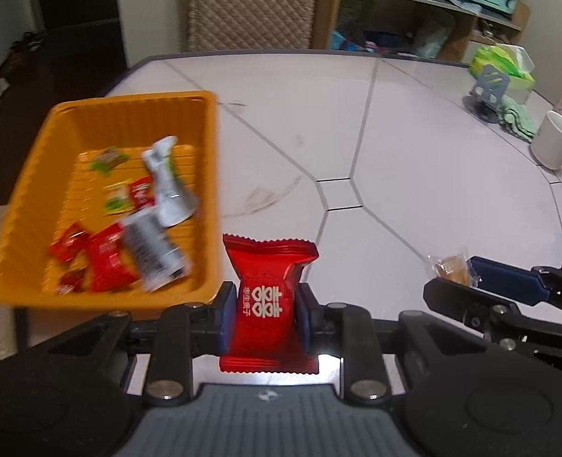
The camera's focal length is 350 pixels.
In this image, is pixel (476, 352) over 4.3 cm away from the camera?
yep
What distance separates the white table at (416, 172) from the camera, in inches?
Maybe 17.9 in.
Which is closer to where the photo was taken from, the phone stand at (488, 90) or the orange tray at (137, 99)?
The orange tray, by the look of it.
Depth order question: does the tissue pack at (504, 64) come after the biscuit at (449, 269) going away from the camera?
yep
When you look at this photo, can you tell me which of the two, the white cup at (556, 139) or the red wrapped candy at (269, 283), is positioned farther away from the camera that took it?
The white cup, by depth.
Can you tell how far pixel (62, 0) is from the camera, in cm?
Maybe 201.7 cm.
